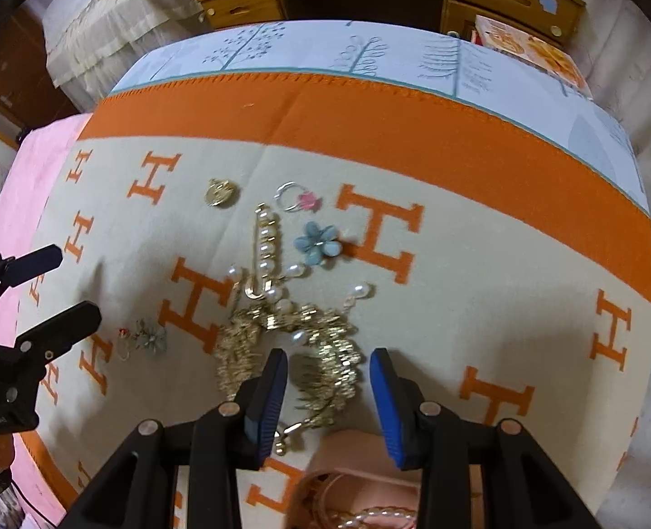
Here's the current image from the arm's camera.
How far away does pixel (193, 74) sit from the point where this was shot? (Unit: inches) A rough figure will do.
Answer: 8 inches
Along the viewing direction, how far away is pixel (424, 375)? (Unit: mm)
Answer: 118 millimeters
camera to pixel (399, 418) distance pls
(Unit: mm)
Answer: 70 millimeters
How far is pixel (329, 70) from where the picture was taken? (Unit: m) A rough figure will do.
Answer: 0.18 meters
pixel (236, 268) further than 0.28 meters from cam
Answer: no
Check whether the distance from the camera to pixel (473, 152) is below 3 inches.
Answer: no
